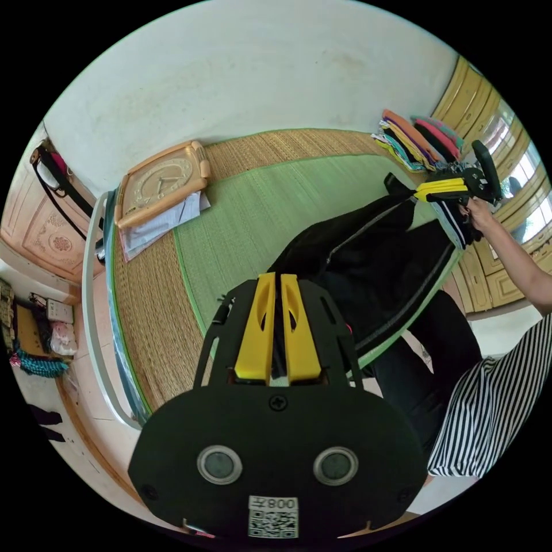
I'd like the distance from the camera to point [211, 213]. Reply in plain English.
Point [211, 213] sits 36.9 centimeters from the camera.
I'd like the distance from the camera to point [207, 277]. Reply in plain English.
Point [207, 277] sits 32.4 centimeters from the camera.
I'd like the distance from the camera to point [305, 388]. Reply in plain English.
Point [305, 388] sits 5.1 centimeters from the camera.
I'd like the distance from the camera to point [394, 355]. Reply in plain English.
Point [394, 355] sits 31.3 centimeters from the camera.
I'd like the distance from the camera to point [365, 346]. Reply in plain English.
Point [365, 346] sits 29.9 centimeters from the camera.
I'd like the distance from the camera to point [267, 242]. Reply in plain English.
Point [267, 242] sits 35.7 centimeters from the camera.
